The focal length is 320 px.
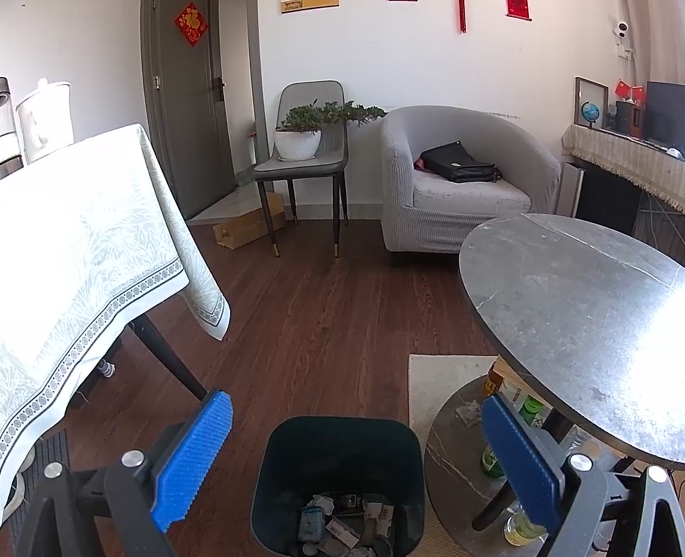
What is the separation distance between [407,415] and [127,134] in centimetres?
83.7

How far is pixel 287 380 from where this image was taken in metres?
0.873

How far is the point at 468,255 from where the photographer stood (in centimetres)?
35.5

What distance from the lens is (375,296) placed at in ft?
3.917

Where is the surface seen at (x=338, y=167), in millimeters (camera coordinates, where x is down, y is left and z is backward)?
(-471, 19, -1303)

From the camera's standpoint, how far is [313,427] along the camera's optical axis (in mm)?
454

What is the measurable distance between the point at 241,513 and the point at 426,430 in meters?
0.478

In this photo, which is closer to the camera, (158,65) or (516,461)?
(516,461)

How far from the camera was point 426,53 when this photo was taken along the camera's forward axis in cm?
132.7

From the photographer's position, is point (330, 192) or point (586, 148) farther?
point (330, 192)

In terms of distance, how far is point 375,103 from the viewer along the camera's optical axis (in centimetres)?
151.7

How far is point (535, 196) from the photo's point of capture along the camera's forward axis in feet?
3.498

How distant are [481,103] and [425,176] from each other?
0.637 m

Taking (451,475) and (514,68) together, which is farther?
(514,68)

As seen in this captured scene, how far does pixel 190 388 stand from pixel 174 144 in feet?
6.493

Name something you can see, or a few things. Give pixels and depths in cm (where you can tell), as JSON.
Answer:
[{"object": "table", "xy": [592, 322], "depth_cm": 23.5}, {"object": "bottles", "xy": [493, 458]}, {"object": "trash", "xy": [345, 531], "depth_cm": 48.4}, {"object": "bin", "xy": [279, 479], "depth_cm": 43.8}]

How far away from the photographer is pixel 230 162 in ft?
8.751

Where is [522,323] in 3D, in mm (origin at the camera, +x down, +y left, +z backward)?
(37, -157, -246)
